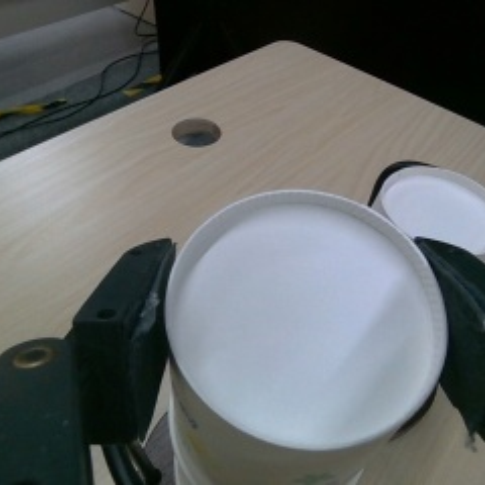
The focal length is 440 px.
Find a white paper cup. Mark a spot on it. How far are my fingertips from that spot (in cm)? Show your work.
Where the fingertips would meet: pixel (288, 271), depth ≈ 11.4 cm
White paper cup: pixel (306, 318), depth ≈ 8.3 cm
Forward = object depth − fingertip depth = 8.3 − 11.4 = -3.1 cm
Right of the fingertips ≈ 0.1 cm
Down from the fingertips ≈ 0.7 cm
Straight-line distance = √(forward² + right² + down²) = √((-3.1)² + 0.1² + 0.7²) = 3.2 cm
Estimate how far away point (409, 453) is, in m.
0.251
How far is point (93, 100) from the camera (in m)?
1.628
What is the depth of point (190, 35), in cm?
136.2
